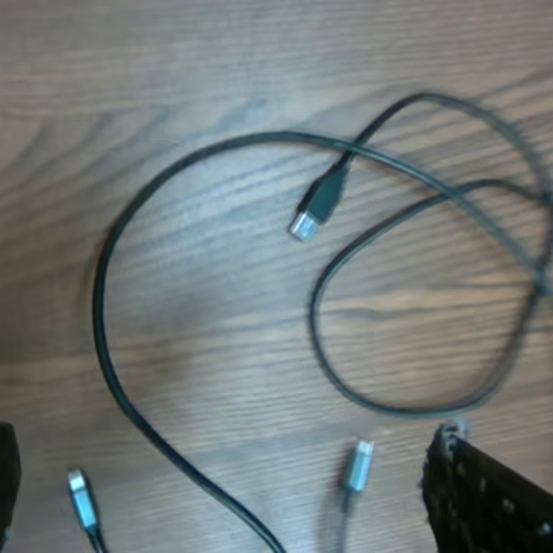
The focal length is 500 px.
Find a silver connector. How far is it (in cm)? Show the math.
Position in the image: (358, 470)
Opposite edges: (353, 491), (365, 441)
Size in the image = √((365 - 353)² + (491 - 441)²) = 51 px
Real size ≈ 2.9 cm
Depth = focal length × real size / size in the image = 500 × 2.9 / 51 = 28.4 cm
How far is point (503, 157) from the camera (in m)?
0.30
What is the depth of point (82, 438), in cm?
27.7
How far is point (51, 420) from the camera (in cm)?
27.3
